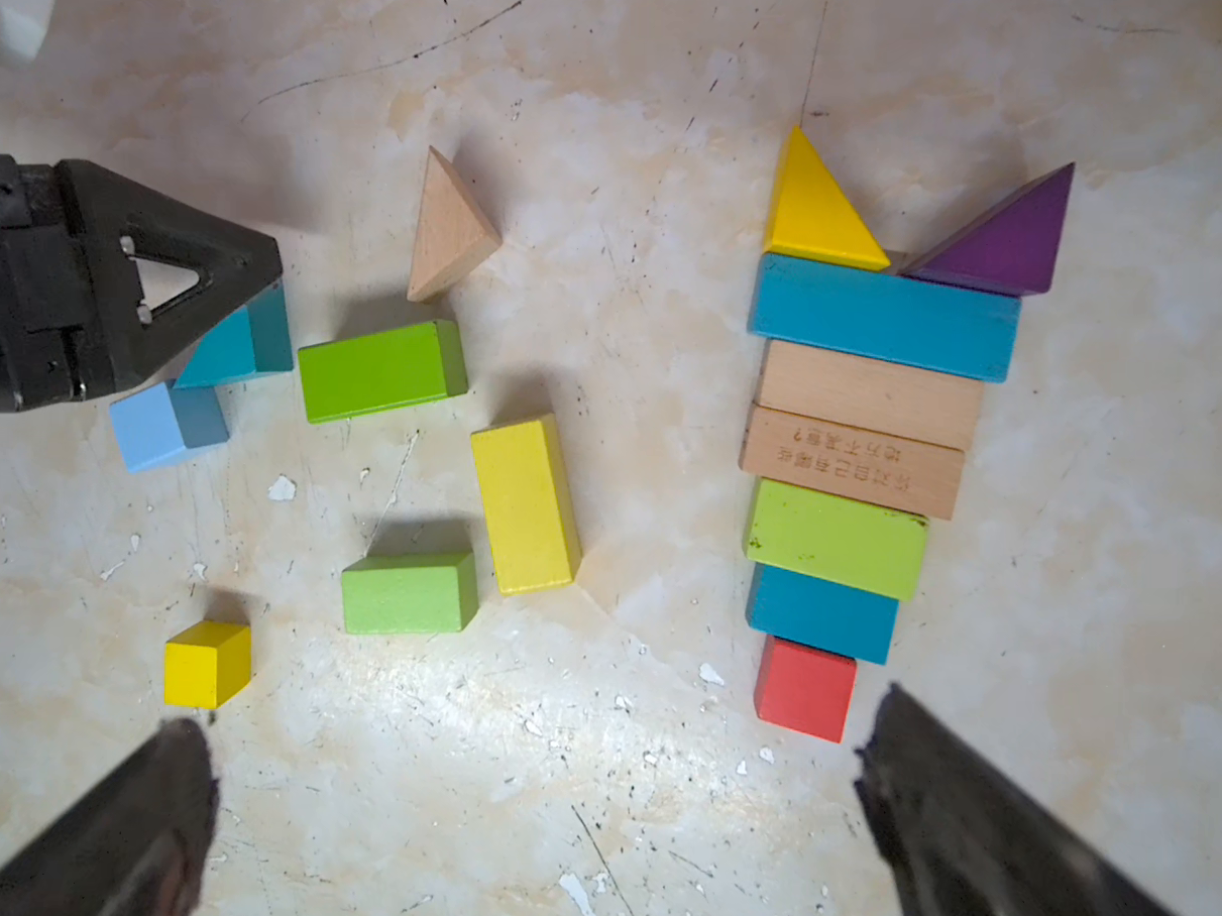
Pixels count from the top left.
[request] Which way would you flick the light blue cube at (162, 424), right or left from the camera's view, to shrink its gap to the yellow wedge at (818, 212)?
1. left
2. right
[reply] 2
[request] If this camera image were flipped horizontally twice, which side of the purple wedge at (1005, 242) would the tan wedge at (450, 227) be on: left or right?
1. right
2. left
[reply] 2
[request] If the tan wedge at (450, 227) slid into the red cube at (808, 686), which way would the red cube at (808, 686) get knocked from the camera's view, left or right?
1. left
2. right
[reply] 2
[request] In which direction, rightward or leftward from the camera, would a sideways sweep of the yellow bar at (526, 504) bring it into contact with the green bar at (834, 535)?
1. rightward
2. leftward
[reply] 1
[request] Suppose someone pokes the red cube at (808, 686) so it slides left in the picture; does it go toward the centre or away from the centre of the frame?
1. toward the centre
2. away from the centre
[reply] 1
